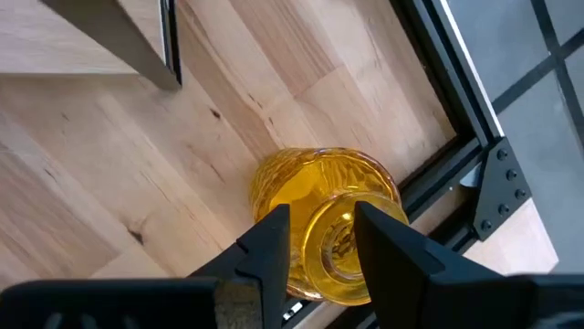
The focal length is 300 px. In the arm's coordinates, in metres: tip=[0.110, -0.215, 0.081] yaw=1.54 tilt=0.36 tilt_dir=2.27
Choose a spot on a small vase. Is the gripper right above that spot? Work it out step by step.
Small vase: at (325, 232)
Going straight down, the gripper lands at: (324, 214)
Error right in the image ≈ -0.001 m
Error up in the image ≈ -0.006 m
Image right, in the arm's axes = (cos(yaw), sin(yaw)) = (cos(1.54), sin(1.54)) = (0.031, 1.000)
Image up, in the arm's axes = (-sin(yaw), cos(yaw)) = (-1.000, 0.031)
Move = error right × image right + error up × image up = -0.001 × (0.031, 1.000) + (-0.006) × (-1.000, 0.031) = (0.006, -0.001) m
Goal = tip + move = (0.110, -0.215) + (0.006, -0.001) = (0.116, -0.216) m
Length of the move = √(0.006² + (-0.001)²) = 0.006 m
Lined up (within 0.02 m)? 0.006 < 0.02, so yes
